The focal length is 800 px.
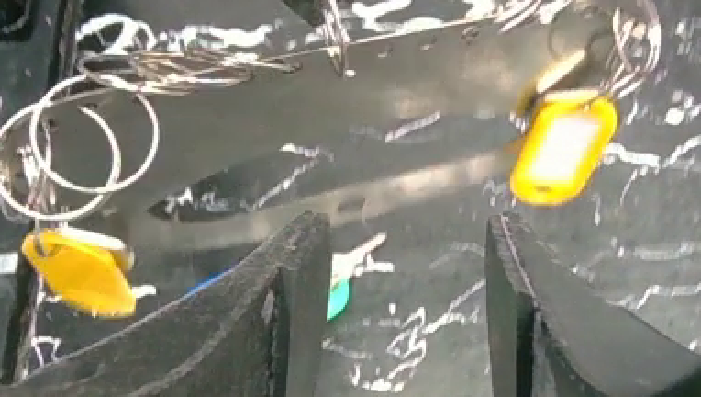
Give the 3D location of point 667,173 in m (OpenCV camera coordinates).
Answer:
(0.146, -0.011, 0.352)

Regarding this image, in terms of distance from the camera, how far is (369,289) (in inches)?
12.97

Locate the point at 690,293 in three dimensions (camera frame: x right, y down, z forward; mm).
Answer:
(144, 40, 326)

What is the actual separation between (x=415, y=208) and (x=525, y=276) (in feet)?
0.794

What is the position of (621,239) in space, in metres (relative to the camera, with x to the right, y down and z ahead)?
(0.118, 0.018, 0.338)

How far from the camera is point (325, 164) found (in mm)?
357

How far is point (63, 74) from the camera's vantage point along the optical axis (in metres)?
0.383

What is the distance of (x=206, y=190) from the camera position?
0.351 meters

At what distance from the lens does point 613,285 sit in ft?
1.071

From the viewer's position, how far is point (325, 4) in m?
0.160

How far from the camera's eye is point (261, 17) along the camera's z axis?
0.399m

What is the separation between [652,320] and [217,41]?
23.8cm

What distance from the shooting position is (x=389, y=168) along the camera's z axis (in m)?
0.356

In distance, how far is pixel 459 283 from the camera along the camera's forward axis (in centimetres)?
33.0

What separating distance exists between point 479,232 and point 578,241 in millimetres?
43

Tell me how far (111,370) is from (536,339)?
0.140ft

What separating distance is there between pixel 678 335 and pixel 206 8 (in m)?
0.268

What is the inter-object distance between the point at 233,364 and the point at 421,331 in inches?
9.51
